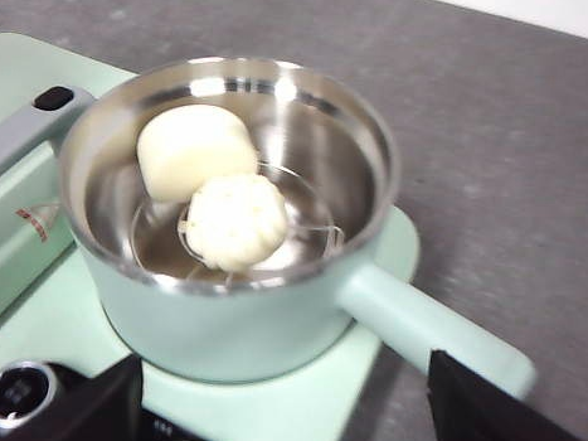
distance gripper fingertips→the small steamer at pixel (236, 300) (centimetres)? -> approx. 10.5cm
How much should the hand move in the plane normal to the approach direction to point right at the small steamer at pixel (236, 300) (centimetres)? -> left 2.0cm / down 3.4cm
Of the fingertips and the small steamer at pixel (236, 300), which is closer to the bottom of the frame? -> the fingertips
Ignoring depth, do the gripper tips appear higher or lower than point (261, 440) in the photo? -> higher
